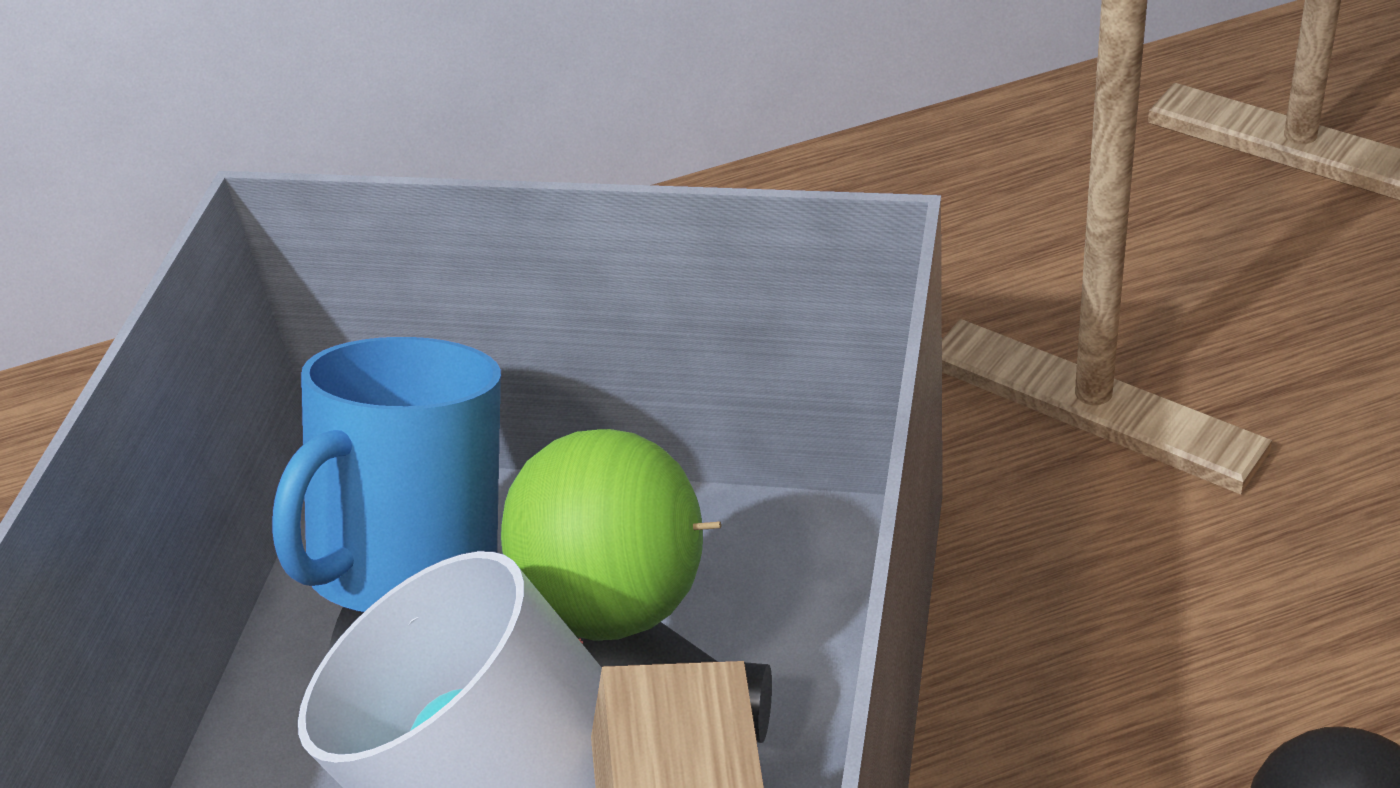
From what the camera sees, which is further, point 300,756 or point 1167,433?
point 1167,433

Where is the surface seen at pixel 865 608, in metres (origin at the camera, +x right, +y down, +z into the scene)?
(0.070, 0.091, 0.742)

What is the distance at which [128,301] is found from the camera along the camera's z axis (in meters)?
0.915

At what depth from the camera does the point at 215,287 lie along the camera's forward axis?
72.4cm

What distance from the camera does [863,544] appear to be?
2.519 ft

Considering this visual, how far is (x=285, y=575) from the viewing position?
31.04 inches

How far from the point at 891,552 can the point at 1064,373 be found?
30.0 cm

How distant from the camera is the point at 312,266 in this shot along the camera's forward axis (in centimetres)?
75.4

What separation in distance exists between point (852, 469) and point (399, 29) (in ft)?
1.037

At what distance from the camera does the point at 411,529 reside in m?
0.664

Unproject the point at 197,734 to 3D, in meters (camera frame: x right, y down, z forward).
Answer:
(-0.209, 0.142, 0.729)

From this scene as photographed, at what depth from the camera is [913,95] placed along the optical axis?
0.997 metres

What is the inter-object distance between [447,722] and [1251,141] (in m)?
0.596

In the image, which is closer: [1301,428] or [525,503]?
[525,503]

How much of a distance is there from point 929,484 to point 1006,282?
0.720 feet

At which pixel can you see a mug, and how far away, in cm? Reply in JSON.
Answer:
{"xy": [390, 466], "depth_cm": 65.3}

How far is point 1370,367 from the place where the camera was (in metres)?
0.819

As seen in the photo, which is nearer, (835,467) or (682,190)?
(682,190)
